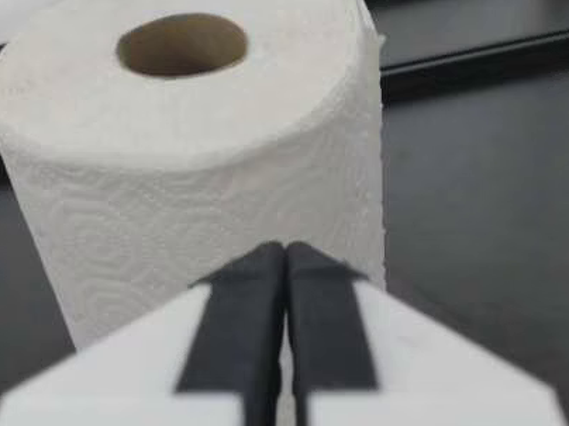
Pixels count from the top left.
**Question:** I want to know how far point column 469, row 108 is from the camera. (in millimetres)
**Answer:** ~777 mm

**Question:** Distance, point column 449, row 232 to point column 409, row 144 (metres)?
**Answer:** ~0.117 m

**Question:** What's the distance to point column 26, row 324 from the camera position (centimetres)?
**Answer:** ~60.7 cm

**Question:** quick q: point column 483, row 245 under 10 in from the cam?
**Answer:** No

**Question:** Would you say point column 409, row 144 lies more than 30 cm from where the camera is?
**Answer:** Yes

